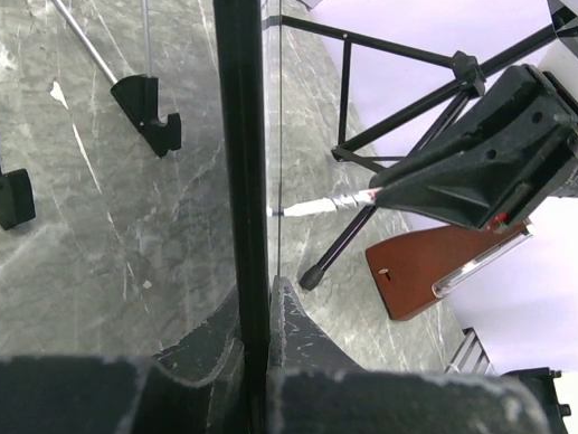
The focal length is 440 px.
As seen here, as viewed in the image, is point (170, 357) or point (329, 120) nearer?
point (170, 357)

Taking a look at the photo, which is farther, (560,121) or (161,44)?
(161,44)

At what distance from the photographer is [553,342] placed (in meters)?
0.748

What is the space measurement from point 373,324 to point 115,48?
1.374ft

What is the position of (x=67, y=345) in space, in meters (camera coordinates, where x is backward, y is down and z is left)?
(-0.260, 0.078, 0.134)

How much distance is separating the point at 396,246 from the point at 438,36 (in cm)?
43.4

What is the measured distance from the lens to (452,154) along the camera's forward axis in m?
0.304

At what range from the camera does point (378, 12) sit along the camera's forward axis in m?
0.843

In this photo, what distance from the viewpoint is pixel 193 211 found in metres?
0.392

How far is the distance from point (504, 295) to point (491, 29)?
1.507ft

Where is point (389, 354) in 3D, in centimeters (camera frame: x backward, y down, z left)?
(-54.6, 17.3, -12.7)

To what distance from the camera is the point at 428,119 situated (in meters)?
0.809

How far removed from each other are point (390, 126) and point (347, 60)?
0.109 m

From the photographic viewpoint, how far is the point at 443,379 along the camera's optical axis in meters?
0.034

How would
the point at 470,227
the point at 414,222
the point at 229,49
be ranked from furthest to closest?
the point at 414,222, the point at 470,227, the point at 229,49

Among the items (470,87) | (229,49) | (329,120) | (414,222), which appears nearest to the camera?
(229,49)

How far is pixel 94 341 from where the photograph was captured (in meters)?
0.273

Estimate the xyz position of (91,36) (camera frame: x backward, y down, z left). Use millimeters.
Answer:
(-389, -160, 175)

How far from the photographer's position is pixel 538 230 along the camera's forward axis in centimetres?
73.2

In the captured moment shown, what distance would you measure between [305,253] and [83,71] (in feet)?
0.934

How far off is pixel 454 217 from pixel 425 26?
60.5cm

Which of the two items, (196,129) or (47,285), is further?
(196,129)

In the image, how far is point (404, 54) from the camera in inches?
22.28
